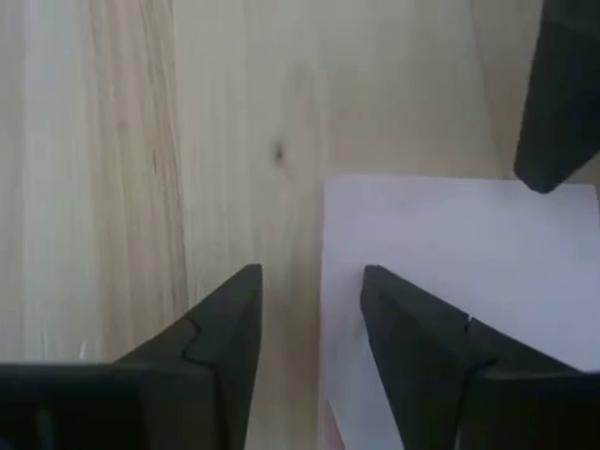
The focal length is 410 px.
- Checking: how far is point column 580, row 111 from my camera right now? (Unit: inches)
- 3.9 in.
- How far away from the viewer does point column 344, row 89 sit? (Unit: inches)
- 4.8 in.
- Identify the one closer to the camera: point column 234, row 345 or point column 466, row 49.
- Point column 234, row 345.
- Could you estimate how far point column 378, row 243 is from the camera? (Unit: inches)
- 4.6 in.
